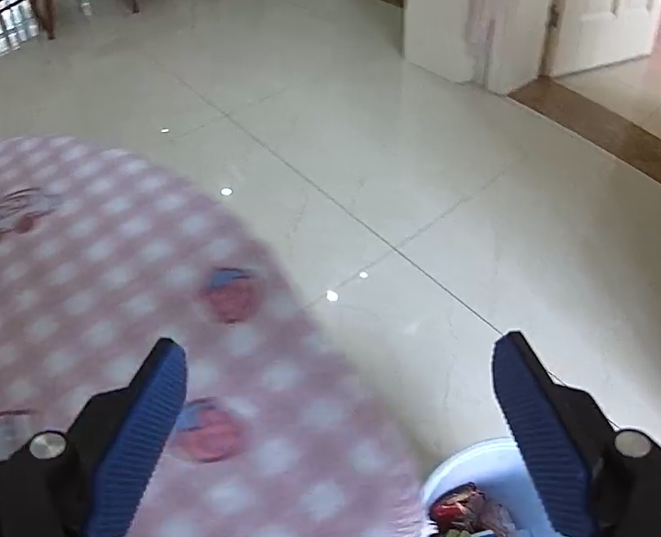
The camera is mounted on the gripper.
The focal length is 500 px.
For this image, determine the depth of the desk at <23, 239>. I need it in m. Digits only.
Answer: 0.24
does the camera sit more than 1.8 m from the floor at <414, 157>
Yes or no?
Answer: no
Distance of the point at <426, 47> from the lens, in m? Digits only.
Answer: 1.67
